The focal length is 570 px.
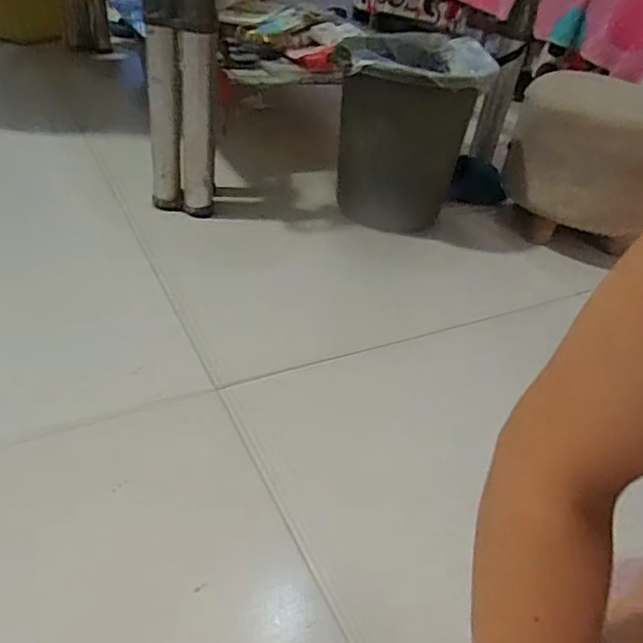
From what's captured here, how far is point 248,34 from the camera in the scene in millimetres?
1292

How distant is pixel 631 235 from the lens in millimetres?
955

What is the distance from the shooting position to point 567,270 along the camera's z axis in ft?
3.141

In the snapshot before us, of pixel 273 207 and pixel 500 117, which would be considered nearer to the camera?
pixel 273 207

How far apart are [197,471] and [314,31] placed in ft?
4.064

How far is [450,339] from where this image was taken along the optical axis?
770 millimetres

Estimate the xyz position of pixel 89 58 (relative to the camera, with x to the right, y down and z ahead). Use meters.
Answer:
(-0.813, -0.921, 2.009)

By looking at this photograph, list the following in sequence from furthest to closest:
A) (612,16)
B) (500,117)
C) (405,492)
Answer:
1. (612,16)
2. (500,117)
3. (405,492)

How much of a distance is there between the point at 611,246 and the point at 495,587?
83.4 centimetres

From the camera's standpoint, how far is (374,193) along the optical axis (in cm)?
104.6

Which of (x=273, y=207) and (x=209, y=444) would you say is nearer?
(x=209, y=444)

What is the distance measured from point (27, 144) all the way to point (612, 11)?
1507mm

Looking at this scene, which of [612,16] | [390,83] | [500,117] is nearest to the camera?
[390,83]

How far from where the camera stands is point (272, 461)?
618mm

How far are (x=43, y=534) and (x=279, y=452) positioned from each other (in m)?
0.239

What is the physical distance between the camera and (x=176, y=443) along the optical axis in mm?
604

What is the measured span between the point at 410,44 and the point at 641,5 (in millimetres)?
922

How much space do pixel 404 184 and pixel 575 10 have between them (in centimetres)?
96.0

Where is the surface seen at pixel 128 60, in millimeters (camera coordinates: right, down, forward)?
(-684, -923, 2028)

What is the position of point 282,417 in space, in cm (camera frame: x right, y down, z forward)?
(-4.4, 10.9, 65.1)

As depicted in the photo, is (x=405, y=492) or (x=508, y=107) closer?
(x=405, y=492)

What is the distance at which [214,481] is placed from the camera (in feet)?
1.946

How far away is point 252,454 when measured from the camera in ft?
2.024
